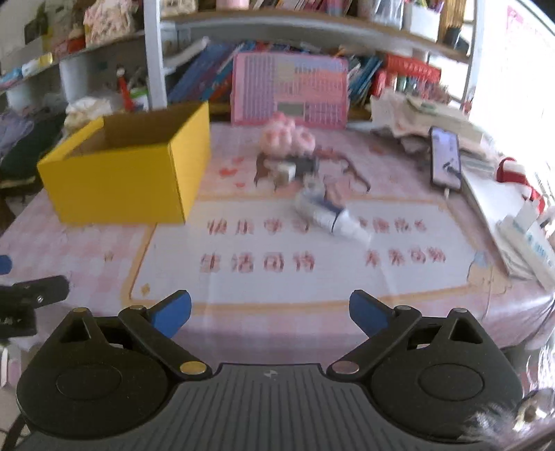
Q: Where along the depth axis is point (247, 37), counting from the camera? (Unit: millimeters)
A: I'd estimate 723mm.
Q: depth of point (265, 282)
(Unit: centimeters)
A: Looks like 28.2cm.
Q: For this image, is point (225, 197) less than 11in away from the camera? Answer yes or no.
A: no
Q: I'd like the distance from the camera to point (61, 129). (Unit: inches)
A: I'd say 21.1in.
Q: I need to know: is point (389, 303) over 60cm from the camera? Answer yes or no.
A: no
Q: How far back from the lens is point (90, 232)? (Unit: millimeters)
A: Point (90, 232) sits about 330mm away.
